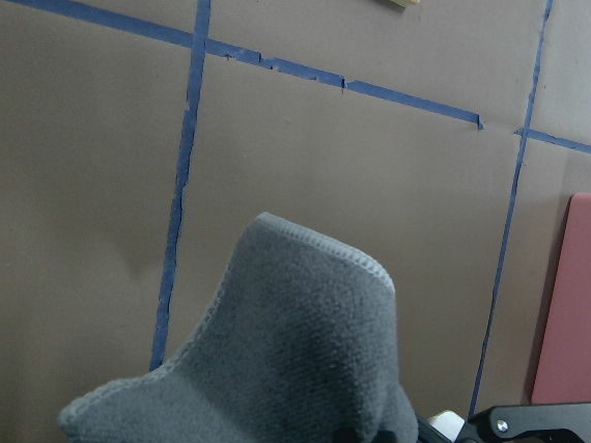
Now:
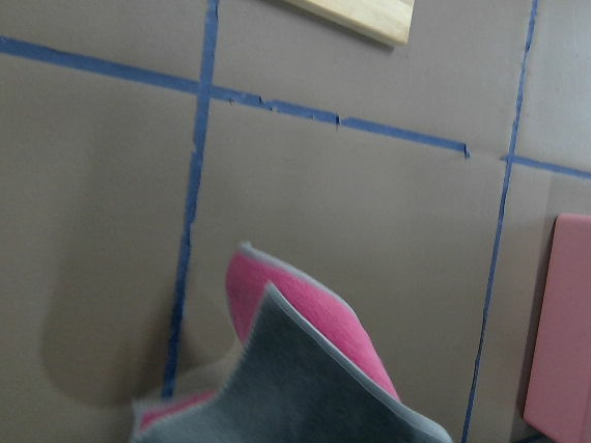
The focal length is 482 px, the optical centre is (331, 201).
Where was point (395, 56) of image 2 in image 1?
[406, 17]
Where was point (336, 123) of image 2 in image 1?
[341, 87]
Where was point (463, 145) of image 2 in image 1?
[477, 116]
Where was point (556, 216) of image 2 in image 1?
[571, 194]
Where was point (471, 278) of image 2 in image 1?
[480, 257]
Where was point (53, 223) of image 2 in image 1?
[34, 180]
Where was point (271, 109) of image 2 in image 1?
[271, 68]
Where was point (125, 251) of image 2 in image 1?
[113, 214]
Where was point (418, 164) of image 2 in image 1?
[428, 134]
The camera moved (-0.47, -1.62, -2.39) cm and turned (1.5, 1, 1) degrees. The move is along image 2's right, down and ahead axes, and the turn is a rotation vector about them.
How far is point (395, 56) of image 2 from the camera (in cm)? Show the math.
Match in image 1: (406, 17)
Lens distortion: small
Corrected for the turn = (406, 17) rotated by (-1.5, -1, -1) degrees = (394, 31)
Disparity in y = 31 - 56 = -25 px
Pixels from centre = 31 - 201 = -170 px
Depth = (focal length * move down - pixels from centre * move ahead) / disparity = (482 * (-1.62) - (-170) * (-2.39)) / (-25) = (-780.84 - 406.3) / (-25) = -1187.14 / (-25) = 47.5 cm
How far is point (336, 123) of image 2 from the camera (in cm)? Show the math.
Match in image 1: (341, 87)
Lens distortion: small
Corrected for the turn = (341, 87) rotated by (-1.5, -1, -1) degrees = (331, 100)
Disparity in y = 100 - 123 = -23 px
Pixels from centre = 100 - 201 = -101 px
Depth = (focal length * move down - pixels from centre * move ahead) / disparity = (482 * (-1.62) - (-101) * (-2.39)) / (-23) = (-780.84 - 241.39) / (-23) = -1022.23 / (-23) = 44.4 cm
